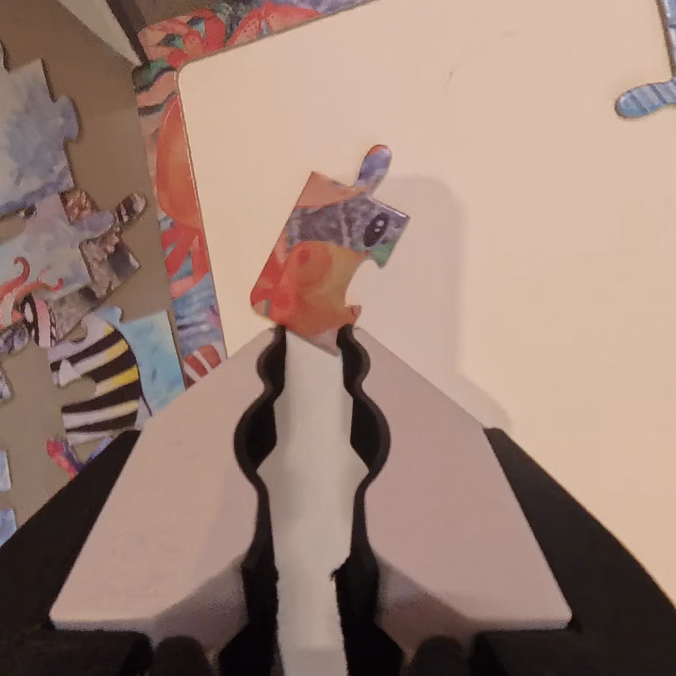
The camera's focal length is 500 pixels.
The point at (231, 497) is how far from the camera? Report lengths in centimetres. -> about 7.7 cm
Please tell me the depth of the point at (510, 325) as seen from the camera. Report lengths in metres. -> about 0.150 m
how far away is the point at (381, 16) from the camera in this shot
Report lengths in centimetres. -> about 16.3 cm
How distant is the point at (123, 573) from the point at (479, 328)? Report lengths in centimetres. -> about 11.7 cm
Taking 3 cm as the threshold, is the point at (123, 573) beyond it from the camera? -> yep
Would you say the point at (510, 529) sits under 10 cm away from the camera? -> yep
